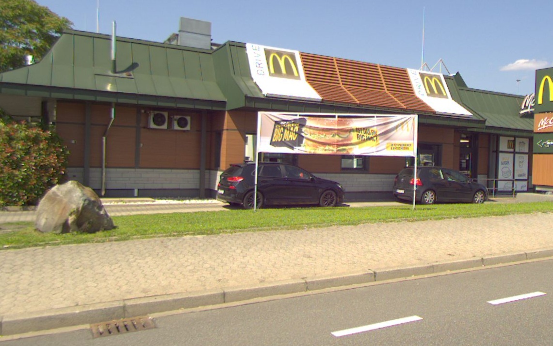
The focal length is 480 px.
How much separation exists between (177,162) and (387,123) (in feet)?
29.2

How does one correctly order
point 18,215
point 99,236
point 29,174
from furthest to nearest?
point 29,174 > point 18,215 > point 99,236

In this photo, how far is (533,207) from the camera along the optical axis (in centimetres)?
1181

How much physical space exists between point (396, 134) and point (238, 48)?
732 cm

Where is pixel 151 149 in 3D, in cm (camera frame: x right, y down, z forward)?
(-435, -79, 1757)

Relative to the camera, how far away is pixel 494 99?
24.3 metres

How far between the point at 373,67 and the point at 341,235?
484 inches

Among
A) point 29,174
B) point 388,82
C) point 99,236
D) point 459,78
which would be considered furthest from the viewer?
point 459,78

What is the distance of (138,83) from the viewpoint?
15.9m

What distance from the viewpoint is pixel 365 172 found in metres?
19.0

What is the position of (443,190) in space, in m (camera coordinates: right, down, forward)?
(6.56, 0.66, 18.09)

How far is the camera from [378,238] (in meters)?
8.11

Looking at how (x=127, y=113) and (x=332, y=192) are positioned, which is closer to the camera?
(x=332, y=192)

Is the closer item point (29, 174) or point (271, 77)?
point (29, 174)

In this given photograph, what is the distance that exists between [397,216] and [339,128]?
9.94ft

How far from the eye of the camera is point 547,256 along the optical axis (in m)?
7.24

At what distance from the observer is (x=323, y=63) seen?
58.8 ft

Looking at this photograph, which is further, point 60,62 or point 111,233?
point 60,62

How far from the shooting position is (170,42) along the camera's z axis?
17.9 meters

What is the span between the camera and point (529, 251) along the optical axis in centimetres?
758

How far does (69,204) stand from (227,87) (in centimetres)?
905

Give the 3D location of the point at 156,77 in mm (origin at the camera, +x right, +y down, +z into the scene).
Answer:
(-3962, -3080, 16597)

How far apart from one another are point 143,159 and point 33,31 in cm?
3249
